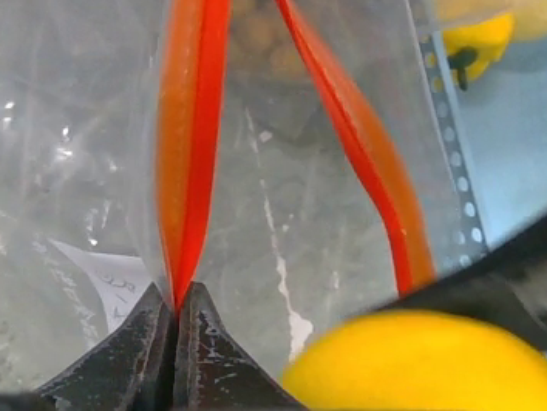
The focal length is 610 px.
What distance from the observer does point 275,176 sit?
1.281 ft

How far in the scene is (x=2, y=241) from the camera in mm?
322

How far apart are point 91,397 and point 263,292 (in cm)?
30.3

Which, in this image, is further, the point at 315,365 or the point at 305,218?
the point at 305,218

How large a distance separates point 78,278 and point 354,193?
0.615ft

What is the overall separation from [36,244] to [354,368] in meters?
0.247

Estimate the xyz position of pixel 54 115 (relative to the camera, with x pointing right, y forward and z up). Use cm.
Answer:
(-12.8, 34.3, 5.3)

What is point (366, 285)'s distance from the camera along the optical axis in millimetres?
403

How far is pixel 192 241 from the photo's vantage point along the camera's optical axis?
4.85 inches

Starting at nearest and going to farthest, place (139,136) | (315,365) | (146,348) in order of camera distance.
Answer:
(146,348)
(315,365)
(139,136)

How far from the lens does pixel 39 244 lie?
1.081 ft

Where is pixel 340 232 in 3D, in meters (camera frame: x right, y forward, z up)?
(0.043, 0.402, -0.018)

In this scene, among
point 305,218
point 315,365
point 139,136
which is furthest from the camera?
point 305,218

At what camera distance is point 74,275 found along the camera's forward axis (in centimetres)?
33.5

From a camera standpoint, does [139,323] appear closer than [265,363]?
Yes

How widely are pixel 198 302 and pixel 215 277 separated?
247 millimetres

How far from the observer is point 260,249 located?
379 millimetres

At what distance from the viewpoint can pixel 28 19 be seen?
34.6 centimetres

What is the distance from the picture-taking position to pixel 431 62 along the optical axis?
35.4 centimetres

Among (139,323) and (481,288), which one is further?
(481,288)

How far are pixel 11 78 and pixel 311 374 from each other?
27.9 cm

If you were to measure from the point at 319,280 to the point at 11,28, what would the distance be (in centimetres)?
24.2

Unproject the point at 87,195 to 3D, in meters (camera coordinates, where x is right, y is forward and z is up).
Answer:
(-0.109, 0.344, 0.006)
